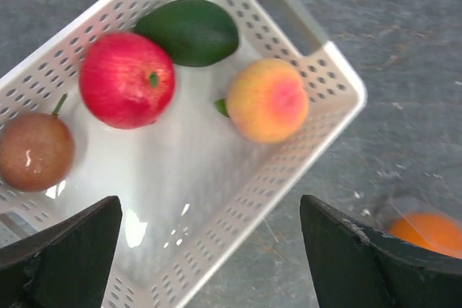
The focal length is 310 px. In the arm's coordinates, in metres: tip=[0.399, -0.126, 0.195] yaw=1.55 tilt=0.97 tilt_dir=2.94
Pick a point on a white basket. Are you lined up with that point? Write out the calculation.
White basket: pixel (304, 142)
Going straight down, the gripper lands at: (168, 192)
Gap right in the image ~ 0.127 m
Gap up in the image ~ 0.048 m
Image right, in the arm's axes = (cos(yaw), sin(yaw)) = (cos(1.55), sin(1.55)) = (0.021, 1.000)
Image up, in the arm's axes = (-sin(yaw), cos(yaw)) = (-1.000, 0.021)
Move = gap right * image right + gap up * image up = 0.127 * (0.021, 1.000) + 0.048 * (-1.000, 0.021) = (-0.045, 0.128) m
Target = tip + move = (0.399, -0.126) + (-0.045, 0.128) = (0.354, 0.002) m
Length of the move = sqrt((-0.045)**2 + 0.128**2) = 0.136 m
Lined up (within 0.02 m)? 0.136 >= 0.02, so no
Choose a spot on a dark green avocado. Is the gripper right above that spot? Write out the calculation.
Dark green avocado: pixel (191, 30)
Going straight down, the gripper lands at: (168, 192)
Gap right in the image ~ 0.013 m
Gap up in the image ~ 0.142 m
Image right, in the arm's axes = (cos(yaw), sin(yaw)) = (cos(1.55), sin(1.55)) = (0.021, 1.000)
Image up, in the arm's axes = (-sin(yaw), cos(yaw)) = (-1.000, 0.021)
Move = gap right * image right + gap up * image up = 0.013 * (0.021, 1.000) + 0.142 * (-1.000, 0.021) = (-0.142, 0.016) m
Target = tip + move = (0.399, -0.126) + (-0.142, 0.016) = (0.257, -0.110) m
Length of the move = sqrt((-0.142)**2 + 0.016**2) = 0.143 m
Lined up (within 0.02 m)? 0.143 >= 0.02, so no
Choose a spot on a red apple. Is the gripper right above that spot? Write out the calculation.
Red apple: pixel (126, 78)
Going straight down, the gripper lands at: (168, 192)
Gap right in the image ~ -0.040 m
Gap up in the image ~ 0.089 m
Image right, in the arm's axes = (cos(yaw), sin(yaw)) = (cos(1.55), sin(1.55)) = (0.021, 1.000)
Image up, in the arm's axes = (-sin(yaw), cos(yaw)) = (-1.000, 0.021)
Move = gap right * image right + gap up * image up = -0.040 * (0.021, 1.000) + 0.089 * (-1.000, 0.021) = (-0.090, -0.038) m
Target = tip + move = (0.399, -0.126) + (-0.090, -0.038) = (0.309, -0.164) m
Length of the move = sqrt((-0.090)**2 + (-0.038)**2) = 0.098 m
Lined up (within 0.02 m)? 0.098 >= 0.02, so no
